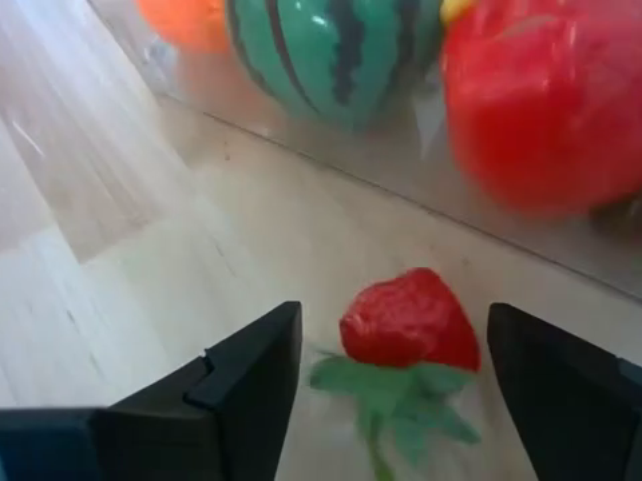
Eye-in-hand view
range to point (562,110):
8.0 cm.
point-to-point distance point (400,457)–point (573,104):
8.8 cm.
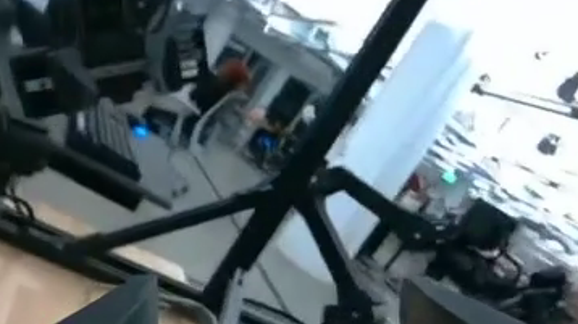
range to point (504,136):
496.0 cm.
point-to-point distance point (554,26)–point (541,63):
31.5 cm.
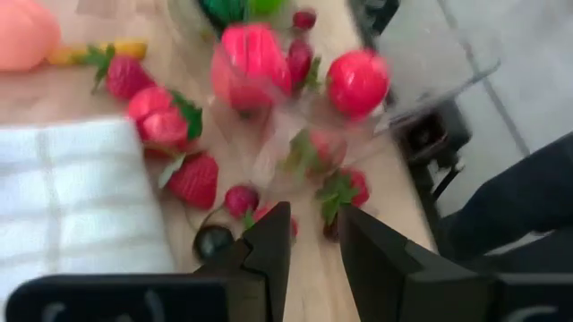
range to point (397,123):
26.2 cm.
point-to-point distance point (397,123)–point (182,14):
22.6 cm.
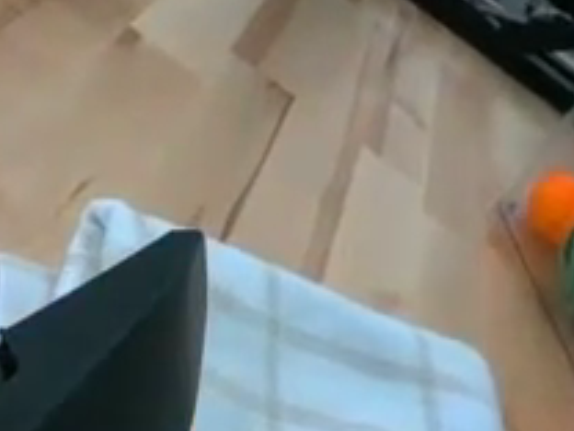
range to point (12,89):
27.6 cm.
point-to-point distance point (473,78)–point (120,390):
44.3 cm.
